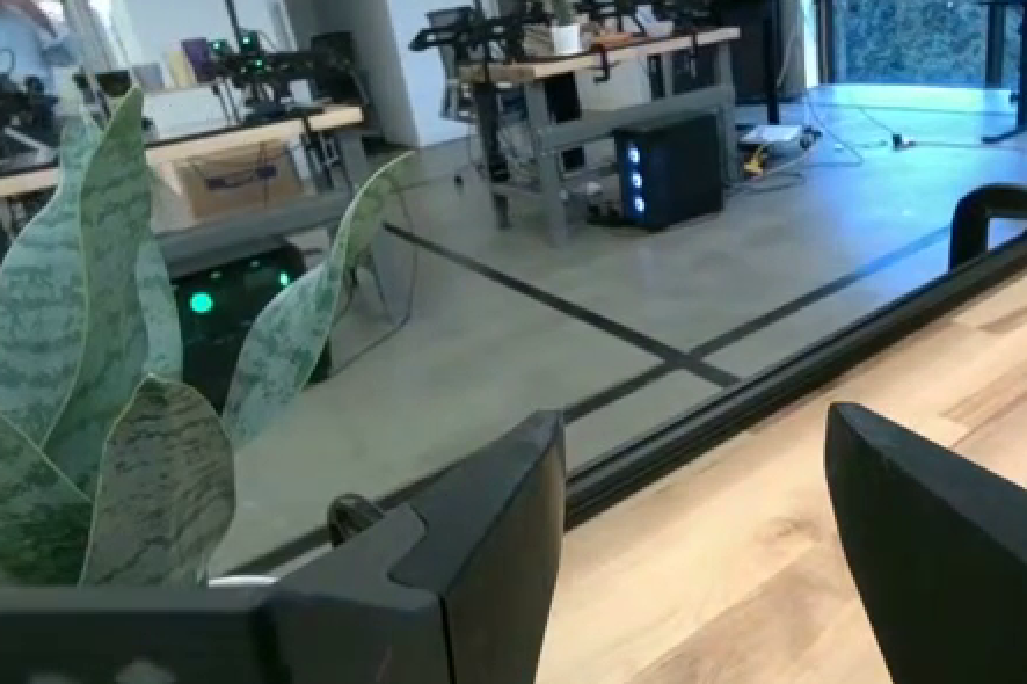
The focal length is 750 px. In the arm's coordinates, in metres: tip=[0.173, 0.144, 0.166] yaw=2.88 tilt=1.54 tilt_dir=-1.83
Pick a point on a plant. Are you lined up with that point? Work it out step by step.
Plant: pixel (54, 485)
Where the gripper would land if lowered vertically: below the image
Offset right in the image ~ -0.144 m
Offset up in the image ~ 0.046 m
Image right, in the arm's axes = (cos(yaw), sin(yaw)) = (cos(2.88), sin(2.88)) = (-0.966, 0.259)
Image up, in the arm's axes = (-sin(yaw), cos(yaw)) = (-0.259, -0.966)
Move = offset right * image right + offset up * image up = -0.144 * (-0.966, 0.259) + 0.046 * (-0.259, -0.966) = (0.127, -0.082) m
Target = tip + move = (0.173, 0.144) + (0.127, -0.082) = (0.300, 0.062) m
Length of the move = sqrt(0.127**2 + (-0.082)**2) = 0.151 m
Lined up (within 0.02 m)? 0.151 >= 0.02, so no
